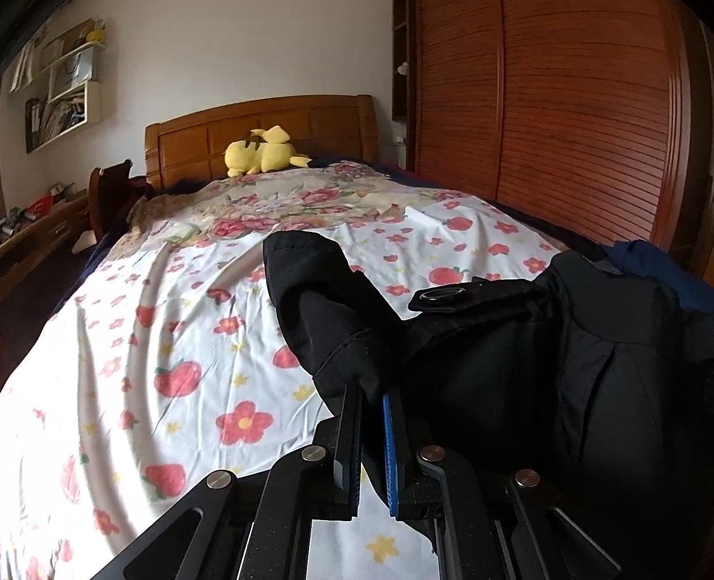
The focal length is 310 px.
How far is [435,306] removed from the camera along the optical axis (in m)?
0.170

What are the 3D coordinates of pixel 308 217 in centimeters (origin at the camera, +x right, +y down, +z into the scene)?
(-15.2, -22.9, 97.3)

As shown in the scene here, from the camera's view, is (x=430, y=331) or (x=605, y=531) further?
(x=430, y=331)

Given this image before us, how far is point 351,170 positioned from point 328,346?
1.586 m

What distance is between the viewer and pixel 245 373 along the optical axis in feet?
1.235

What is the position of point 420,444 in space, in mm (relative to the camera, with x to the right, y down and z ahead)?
(18, 44, 83)

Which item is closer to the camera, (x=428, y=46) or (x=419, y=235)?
(x=419, y=235)

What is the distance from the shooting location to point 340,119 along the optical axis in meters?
1.815

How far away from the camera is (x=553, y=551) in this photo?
0.037m

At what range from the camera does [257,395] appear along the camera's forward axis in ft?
1.119

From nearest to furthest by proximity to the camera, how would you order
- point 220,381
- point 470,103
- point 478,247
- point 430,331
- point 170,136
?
1. point 430,331
2. point 220,381
3. point 478,247
4. point 470,103
5. point 170,136

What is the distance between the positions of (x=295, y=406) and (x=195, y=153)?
1.865 m

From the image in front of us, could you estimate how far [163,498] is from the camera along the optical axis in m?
0.213

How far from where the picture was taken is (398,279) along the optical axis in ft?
1.846

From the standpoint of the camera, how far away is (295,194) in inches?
50.57

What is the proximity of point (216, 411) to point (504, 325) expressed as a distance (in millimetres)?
312

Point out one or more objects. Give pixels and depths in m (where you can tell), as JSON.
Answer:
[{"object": "bed", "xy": [123, 374], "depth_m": 0.354}, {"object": "black garment", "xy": [523, 374]}, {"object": "metal ring", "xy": [441, 294]}]

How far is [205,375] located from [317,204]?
2.787 ft
